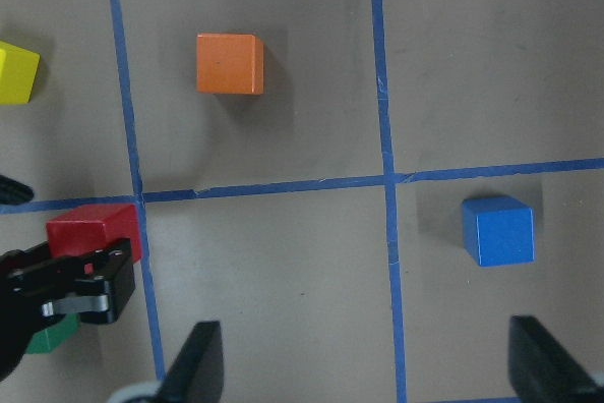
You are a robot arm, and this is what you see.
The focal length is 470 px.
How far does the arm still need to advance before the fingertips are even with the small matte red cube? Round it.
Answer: roughly 0.19 meters
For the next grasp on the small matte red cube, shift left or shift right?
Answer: left
